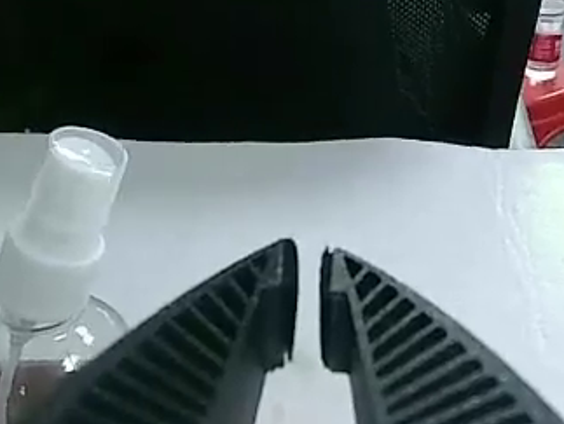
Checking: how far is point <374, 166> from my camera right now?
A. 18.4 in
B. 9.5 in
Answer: A
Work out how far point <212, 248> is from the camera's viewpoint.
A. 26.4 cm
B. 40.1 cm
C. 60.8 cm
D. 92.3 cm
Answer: B
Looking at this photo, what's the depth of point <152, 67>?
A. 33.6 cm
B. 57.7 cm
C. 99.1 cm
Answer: B
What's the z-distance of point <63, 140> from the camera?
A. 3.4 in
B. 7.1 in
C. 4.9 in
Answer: B
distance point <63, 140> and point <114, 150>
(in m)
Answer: 0.011 m.
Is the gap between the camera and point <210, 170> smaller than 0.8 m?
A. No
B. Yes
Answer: B
